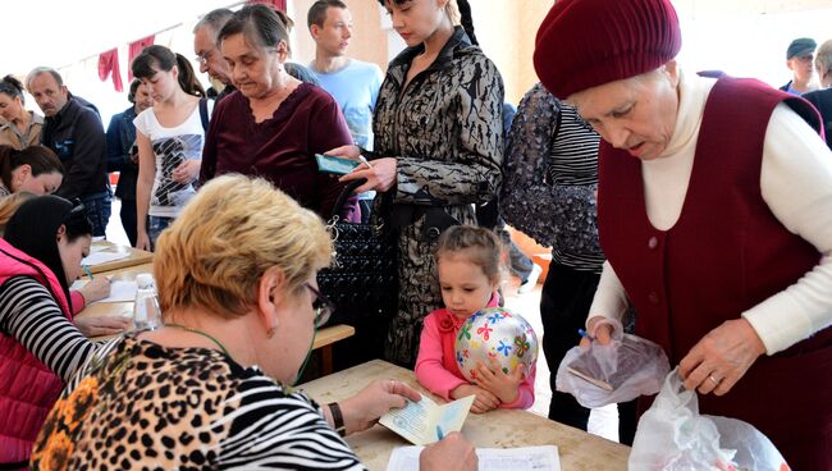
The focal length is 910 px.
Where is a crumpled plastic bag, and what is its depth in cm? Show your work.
Pixel: (613, 370)
Endpoints: (556, 382), (667, 361)
Apparent size = sqrt((667 - 556)^2 + (382 - 361)^2) = 113 px
Real size: about 20.6 cm
Depth = focal length * real size / apparent size = 910 * 20.6 / 113 = 165.9 cm
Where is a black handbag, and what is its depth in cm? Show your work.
Pixel: (360, 269)
Endpoints: (352, 182), (365, 324)
Apparent size = sqrt((365 - 352)^2 + (324 - 182)^2) = 143 px
Real size: about 33.8 cm
Depth = focal length * real size / apparent size = 910 * 33.8 / 143 = 215.1 cm
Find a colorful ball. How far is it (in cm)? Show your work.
Pixel: (496, 342)
Endpoints: (455, 344), (536, 339)
Apparent size = sqrt((536 - 455)^2 + (344 - 339)^2) = 81 px
Real size: about 16.8 cm
Depth = focal length * real size / apparent size = 910 * 16.8 / 81 = 188.7 cm
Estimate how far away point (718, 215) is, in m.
1.485
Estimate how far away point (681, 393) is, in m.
1.487
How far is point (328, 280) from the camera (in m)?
2.104
